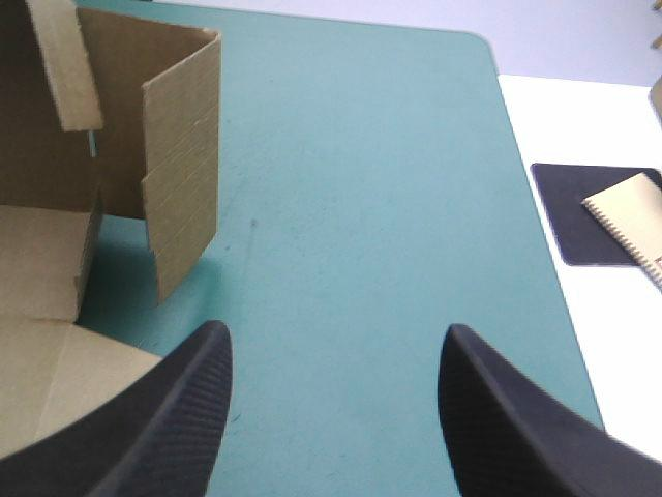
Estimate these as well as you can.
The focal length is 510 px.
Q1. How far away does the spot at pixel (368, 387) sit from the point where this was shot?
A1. The distance between the lens and the spot at pixel (368, 387) is 435 mm.

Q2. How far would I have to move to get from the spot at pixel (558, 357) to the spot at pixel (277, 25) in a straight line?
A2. The vector from the spot at pixel (558, 357) to the spot at pixel (277, 25) has a length of 540 mm.

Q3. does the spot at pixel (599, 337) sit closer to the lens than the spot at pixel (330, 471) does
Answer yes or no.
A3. no

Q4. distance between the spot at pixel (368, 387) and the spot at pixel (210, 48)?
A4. Measured point to point, the spot at pixel (368, 387) and the spot at pixel (210, 48) are 294 mm apart.

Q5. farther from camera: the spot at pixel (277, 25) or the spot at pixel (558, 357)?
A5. Seen from the camera, of the spot at pixel (277, 25) and the spot at pixel (558, 357) the further one is the spot at pixel (277, 25).

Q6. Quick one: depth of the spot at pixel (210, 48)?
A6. The photo places the spot at pixel (210, 48) at a depth of 315 mm.

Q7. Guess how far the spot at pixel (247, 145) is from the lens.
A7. The photo places the spot at pixel (247, 145) at a depth of 573 mm.

